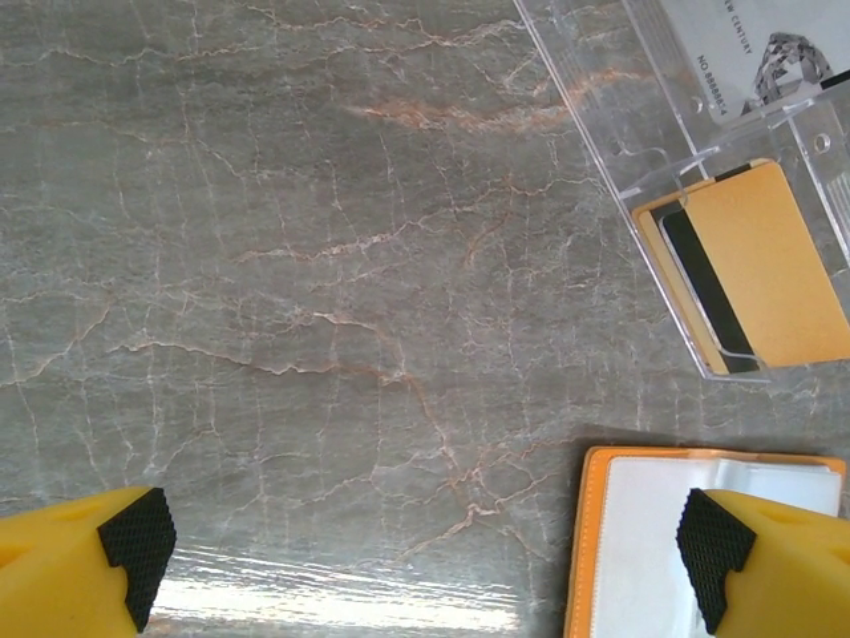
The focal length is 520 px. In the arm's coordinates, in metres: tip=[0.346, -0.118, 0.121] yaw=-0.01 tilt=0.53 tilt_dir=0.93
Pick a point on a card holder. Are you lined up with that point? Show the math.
Card holder: at (638, 545)
Spot straight below the gripper: (333, 405)
Error right in the picture ≈ 0.130 m
Error up in the picture ≈ -0.070 m
Picture right, in the arm's axes = (cos(yaw), sin(yaw)) = (cos(-0.01), sin(-0.01)) = (1.000, -0.010)
Picture up, in the arm's axes = (-sin(yaw), cos(yaw)) = (0.010, 1.000)
Move = error right × picture right + error up × picture up = 0.130 × (1.000, -0.010) + (-0.070) × (0.010, 1.000) = (0.129, -0.071) m
New position = tip + move = (0.346, -0.118) + (0.129, -0.071) = (0.475, -0.189) m
Distance to move = √(0.129² + (-0.071)²) = 0.147 m
Lined up (within 0.02 m)? 0.147 ≥ 0.02, so no
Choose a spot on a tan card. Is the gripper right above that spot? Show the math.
Tan card: at (777, 259)
Spot straight below the gripper: (333, 405)
Error right in the picture ≈ 0.166 m
Error up in the picture ≈ 0.053 m
Picture right, in the arm's axes = (cos(yaw), sin(yaw)) = (cos(-0.01), sin(-0.01)) = (1.000, -0.010)
Picture up, in the arm's axes = (-sin(yaw), cos(yaw)) = (0.010, 1.000)
Move = error right × picture right + error up × picture up = 0.166 × (1.000, -0.010) + 0.053 × (0.010, 1.000) = (0.167, 0.051) m
New position = tip + move = (0.346, -0.118) + (0.167, 0.051) = (0.513, -0.067) m
Distance to move = √(0.167² + 0.051²) = 0.175 m
Lined up (within 0.02 m)? 0.175 ≥ 0.02, so no
